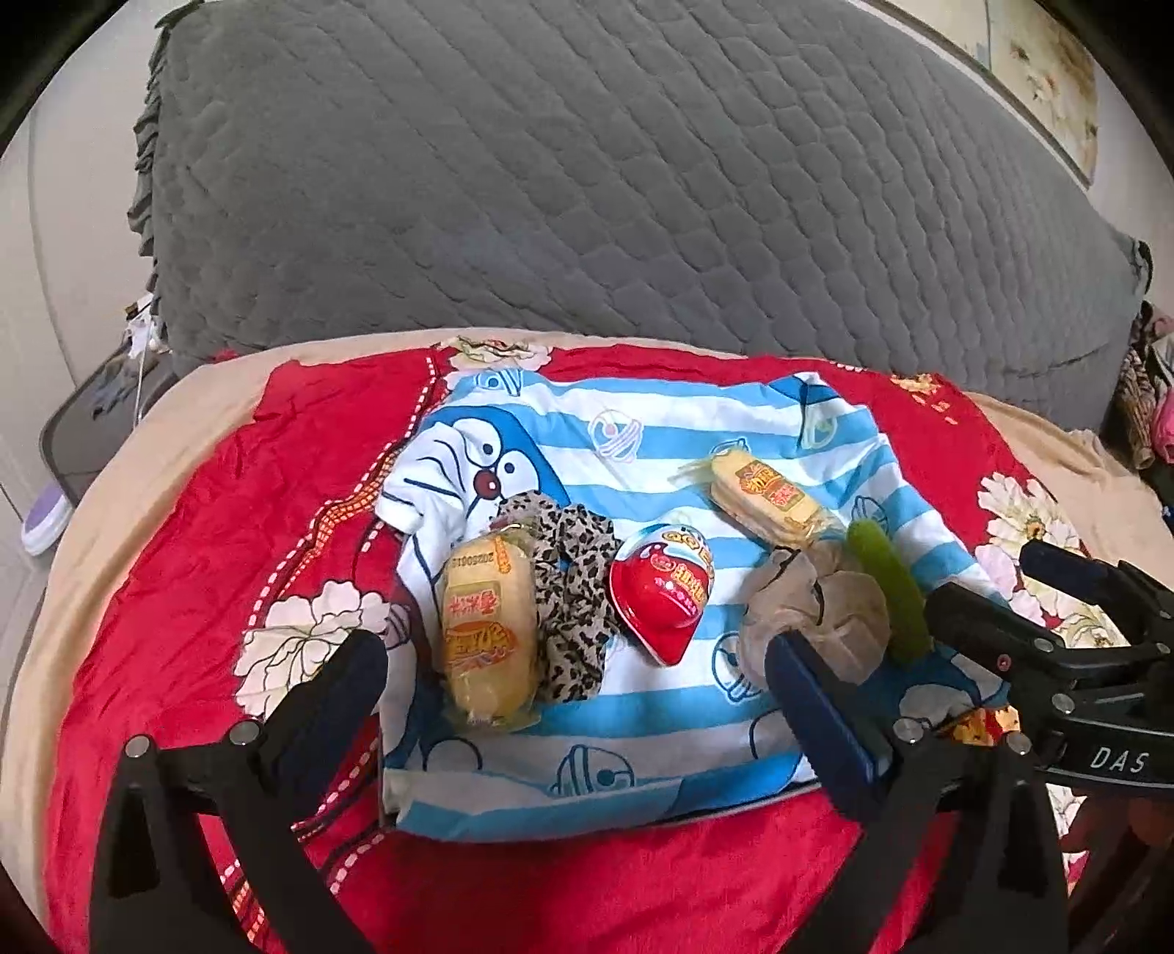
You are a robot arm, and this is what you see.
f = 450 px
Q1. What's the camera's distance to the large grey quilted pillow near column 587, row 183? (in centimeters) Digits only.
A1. 38.9

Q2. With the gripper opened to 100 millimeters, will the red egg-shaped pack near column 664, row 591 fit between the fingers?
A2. yes

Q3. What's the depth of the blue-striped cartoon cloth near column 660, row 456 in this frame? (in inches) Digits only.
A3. 11.6

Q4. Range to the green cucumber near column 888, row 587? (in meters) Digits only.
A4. 0.192

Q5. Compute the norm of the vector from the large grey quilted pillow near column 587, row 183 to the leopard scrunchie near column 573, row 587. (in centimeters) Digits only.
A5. 41.3

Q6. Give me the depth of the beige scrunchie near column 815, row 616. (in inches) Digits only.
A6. 7.4

